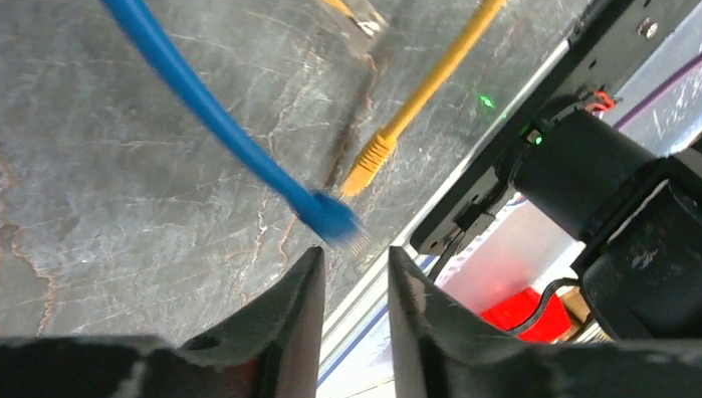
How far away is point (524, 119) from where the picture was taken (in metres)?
0.245

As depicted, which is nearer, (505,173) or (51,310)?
(51,310)

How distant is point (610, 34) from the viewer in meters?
0.237

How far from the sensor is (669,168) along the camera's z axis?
19.9cm

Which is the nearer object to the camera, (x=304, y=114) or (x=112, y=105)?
(x=112, y=105)

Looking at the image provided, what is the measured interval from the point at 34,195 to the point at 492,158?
22.0 cm

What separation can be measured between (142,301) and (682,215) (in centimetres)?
22.5

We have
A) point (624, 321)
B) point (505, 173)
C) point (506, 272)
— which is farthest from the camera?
point (506, 272)

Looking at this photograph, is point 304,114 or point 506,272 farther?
point 506,272

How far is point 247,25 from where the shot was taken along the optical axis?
0.122 meters

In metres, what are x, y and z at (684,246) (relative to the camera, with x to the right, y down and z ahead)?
(0.139, 0.020, 0.177)

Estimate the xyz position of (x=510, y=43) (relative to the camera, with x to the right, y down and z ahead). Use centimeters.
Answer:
(7.5, -7.3, 20.1)

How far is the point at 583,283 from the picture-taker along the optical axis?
0.722 feet

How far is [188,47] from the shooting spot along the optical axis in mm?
116

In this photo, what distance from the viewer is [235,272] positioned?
20.0 centimetres

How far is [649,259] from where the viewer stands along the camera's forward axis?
189 millimetres

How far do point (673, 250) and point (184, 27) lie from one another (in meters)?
0.204

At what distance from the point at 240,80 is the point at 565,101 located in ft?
0.640

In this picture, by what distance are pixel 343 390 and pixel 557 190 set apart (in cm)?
30.6

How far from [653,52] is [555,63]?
0.388ft

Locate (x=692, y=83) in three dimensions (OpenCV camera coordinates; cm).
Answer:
(34.2, -11.5, 42.2)

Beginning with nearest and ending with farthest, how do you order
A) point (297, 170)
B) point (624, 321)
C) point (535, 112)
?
point (297, 170)
point (624, 321)
point (535, 112)

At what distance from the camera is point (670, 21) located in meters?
0.279
